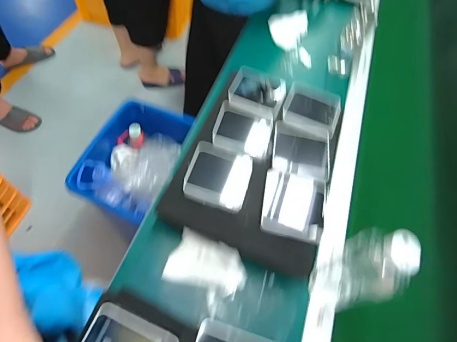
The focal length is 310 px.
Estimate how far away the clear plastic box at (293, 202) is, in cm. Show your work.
Endpoints: (263, 199), (323, 214)
Real size ~ 10.0 cm
Size in the image = sqrt((323 - 263)**2 + (214 - 199)**2) = 62 px
Depth = focal length * real size / size in the image = 310 * 10.0 / 62 = 50.0 cm
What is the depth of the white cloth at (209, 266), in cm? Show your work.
Endpoints: (170, 253), (244, 283)
Real size ~ 12.8 cm
Size in the image = sqrt((244 - 170)**2 + (283 - 253)**2) = 80 px
Depth = focal length * real size / size in the image = 310 * 12.8 / 80 = 49.6 cm
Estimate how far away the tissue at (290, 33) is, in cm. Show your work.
Endpoints: (288, 13), (288, 51)
Real size ~ 10.4 cm
Size in the image = 51 - 13 = 38 px
Depth = focal length * real size / size in the image = 310 * 10.4 / 38 = 84.8 cm
